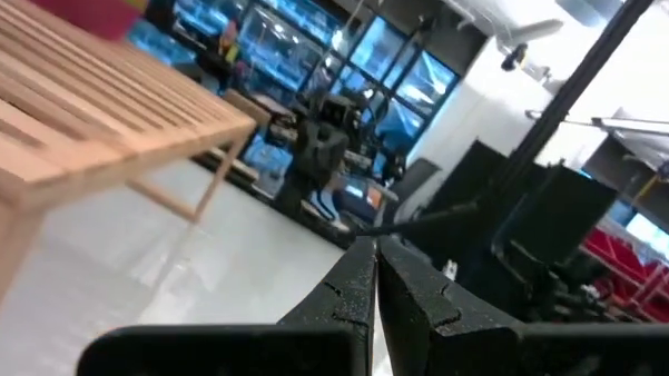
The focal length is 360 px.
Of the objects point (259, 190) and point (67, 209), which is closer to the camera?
point (67, 209)

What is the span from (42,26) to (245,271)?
0.335m

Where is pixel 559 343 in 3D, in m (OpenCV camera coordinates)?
(0.022, 0.015, 0.035)

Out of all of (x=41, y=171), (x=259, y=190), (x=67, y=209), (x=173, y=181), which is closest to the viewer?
(x=41, y=171)

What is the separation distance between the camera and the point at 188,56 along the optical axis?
4.369 m

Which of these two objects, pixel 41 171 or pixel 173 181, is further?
pixel 173 181

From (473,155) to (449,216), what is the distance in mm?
4015

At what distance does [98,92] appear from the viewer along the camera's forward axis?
23.8 centimetres

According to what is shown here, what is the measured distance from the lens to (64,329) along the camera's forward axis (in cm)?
28.1

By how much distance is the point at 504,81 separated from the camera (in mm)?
4477

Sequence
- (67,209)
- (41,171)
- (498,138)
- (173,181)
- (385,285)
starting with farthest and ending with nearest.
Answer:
(498,138) → (173,181) → (67,209) → (41,171) → (385,285)

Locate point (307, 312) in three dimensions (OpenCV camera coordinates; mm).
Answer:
(-5, 22, 63)

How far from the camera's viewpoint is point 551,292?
776 millimetres

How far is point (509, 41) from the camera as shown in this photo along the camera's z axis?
170.80 inches

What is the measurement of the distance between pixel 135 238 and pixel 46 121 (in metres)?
0.289

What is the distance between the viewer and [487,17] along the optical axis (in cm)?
431.7

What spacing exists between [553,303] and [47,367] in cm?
85.8

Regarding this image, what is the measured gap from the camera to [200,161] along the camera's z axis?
0.730m

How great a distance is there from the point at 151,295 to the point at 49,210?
0.825 ft

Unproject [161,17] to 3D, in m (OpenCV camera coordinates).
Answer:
(-2.036, -2.017, 4.269)

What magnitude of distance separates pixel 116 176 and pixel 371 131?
0.498 meters

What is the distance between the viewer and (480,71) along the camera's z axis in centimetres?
447.1

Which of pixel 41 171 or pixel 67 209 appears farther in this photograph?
pixel 67 209
